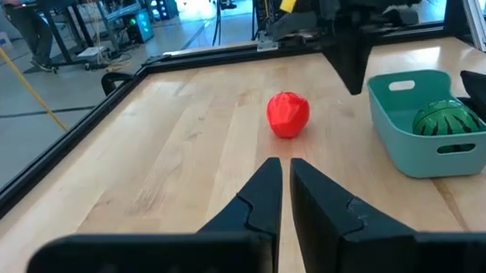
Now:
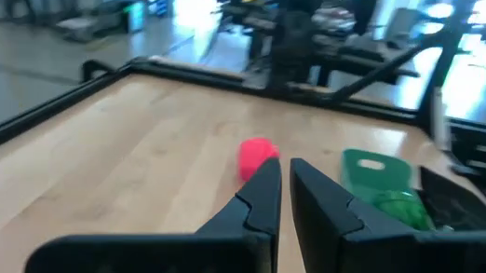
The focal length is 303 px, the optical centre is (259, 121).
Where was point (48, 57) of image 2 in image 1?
[80, 89]
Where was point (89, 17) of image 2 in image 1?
[102, 40]
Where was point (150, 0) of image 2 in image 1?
[151, 6]
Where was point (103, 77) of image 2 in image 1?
[124, 85]
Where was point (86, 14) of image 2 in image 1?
[98, 39]
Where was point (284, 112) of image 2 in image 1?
[304, 64]
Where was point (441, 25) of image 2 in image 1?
out of view
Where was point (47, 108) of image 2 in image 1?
[81, 127]
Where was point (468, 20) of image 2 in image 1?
out of view
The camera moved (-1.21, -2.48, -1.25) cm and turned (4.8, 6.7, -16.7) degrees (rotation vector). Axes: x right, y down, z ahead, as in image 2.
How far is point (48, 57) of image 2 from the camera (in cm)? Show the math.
Same point in image 1: (80, 89)
Lens distortion: small
Without the rotation = (80, 89) rotated by (-4.8, -6.7, 16.7) degrees = (46, 54)
Parallax in y = 54 - 57 = -3 px, too small to triangulate
Depth ≈ 336.7 cm
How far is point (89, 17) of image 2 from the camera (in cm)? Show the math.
Same point in image 1: (102, 40)
Lens distortion: small
Without the rotation = (102, 40) rotated by (-4.8, -6.7, 16.7) degrees = (88, 14)
Parallax in y = 14 - 17 = -3 px, too small to triangulate
Depth ≈ 429.2 cm
